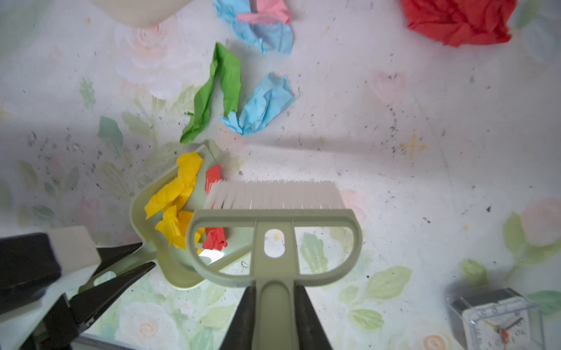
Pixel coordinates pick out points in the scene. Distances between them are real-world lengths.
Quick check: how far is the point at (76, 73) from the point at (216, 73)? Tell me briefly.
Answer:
They're about 0.192 m apart.
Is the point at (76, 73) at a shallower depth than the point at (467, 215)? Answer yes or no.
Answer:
no
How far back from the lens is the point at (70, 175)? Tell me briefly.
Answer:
The camera is 0.263 m from the point at (70, 175).
